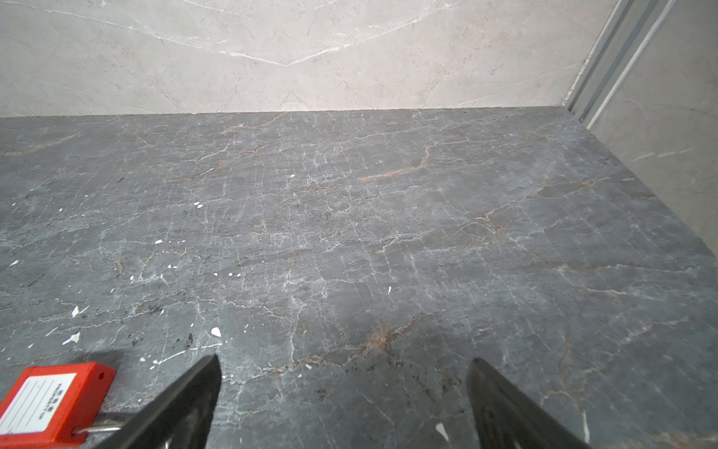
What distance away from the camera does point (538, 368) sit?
0.160m

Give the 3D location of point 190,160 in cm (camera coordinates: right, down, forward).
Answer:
(-20.5, -8.1, 34.0)

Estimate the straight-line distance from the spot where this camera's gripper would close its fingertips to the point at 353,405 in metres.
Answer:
0.080

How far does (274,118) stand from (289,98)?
0.051m

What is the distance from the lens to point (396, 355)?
17.0cm

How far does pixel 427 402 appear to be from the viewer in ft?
0.500

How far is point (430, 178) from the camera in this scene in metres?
0.285

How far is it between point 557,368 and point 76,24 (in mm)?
693

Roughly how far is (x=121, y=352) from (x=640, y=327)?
364mm

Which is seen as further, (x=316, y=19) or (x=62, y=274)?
(x=316, y=19)

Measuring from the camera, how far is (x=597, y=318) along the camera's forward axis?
0.177 metres

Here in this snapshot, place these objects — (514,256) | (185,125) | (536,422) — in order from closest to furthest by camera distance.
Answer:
(536,422)
(514,256)
(185,125)

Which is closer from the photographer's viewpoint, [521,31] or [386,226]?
[386,226]

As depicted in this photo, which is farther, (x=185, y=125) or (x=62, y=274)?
(x=185, y=125)

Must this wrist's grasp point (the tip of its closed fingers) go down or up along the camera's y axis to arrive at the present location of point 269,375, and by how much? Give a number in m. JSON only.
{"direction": "down", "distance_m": 0.043}

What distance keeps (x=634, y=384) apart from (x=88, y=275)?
41.7 centimetres

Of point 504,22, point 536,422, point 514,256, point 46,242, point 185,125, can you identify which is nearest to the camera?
point 536,422

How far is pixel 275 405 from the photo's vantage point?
156 mm

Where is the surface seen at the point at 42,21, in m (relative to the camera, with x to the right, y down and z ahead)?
(-0.457, -0.292, 0.384)

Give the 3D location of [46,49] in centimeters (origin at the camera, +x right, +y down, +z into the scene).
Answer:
(-48.3, -26.8, 41.0)

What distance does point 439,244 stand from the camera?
0.226 meters

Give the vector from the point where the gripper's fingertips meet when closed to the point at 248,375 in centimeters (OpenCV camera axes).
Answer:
(-6.2, 4.3, 7.4)

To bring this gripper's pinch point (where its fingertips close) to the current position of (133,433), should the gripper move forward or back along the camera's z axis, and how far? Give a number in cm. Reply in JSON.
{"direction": "back", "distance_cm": 4.0}

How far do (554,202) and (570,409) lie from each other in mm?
177

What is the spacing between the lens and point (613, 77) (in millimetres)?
340

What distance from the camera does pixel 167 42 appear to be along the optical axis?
39.0 cm

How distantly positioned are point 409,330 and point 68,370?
22.2 cm
